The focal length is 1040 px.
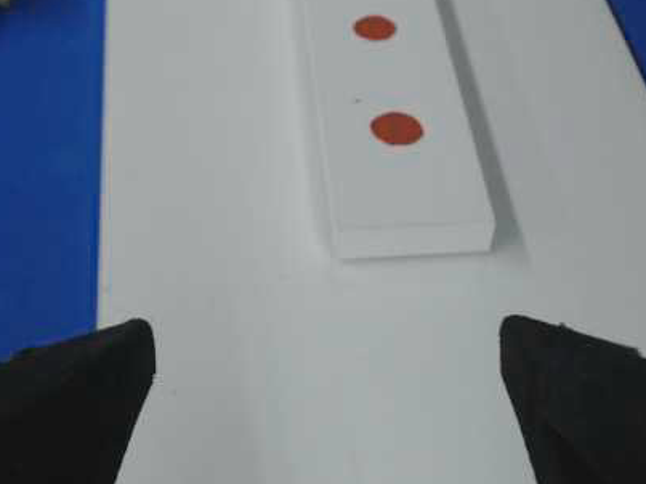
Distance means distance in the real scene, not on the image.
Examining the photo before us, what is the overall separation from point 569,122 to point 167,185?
0.536 feet

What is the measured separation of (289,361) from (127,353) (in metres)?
0.201

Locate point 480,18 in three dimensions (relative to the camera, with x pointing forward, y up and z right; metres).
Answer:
(0.469, 0.100, 0.070)

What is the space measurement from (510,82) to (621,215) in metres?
0.083

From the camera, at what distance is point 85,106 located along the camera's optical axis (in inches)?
16.83

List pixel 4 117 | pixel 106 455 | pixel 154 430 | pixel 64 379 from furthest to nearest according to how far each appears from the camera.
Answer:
pixel 4 117
pixel 154 430
pixel 106 455
pixel 64 379

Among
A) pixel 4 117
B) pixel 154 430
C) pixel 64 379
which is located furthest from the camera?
pixel 4 117

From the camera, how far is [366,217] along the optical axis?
0.358m

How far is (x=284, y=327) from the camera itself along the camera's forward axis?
351 mm

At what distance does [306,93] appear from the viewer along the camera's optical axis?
0.431m

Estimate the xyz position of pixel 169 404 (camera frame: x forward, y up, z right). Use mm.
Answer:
(329, -52, -49)

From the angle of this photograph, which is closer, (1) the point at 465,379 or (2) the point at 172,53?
(1) the point at 465,379

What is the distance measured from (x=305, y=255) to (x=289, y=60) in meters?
0.110

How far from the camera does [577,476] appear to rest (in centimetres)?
13.1

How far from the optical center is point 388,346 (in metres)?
0.345

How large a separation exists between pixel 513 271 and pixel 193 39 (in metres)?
0.179

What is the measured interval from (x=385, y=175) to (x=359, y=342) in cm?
6.3

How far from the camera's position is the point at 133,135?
414 mm

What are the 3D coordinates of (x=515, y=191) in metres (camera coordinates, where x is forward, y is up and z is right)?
(0.396, 0.019, 0.073)

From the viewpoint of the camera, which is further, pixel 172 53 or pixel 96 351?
pixel 172 53

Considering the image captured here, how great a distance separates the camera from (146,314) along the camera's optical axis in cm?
35.4

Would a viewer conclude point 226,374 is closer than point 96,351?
No

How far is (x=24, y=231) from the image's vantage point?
0.383 m
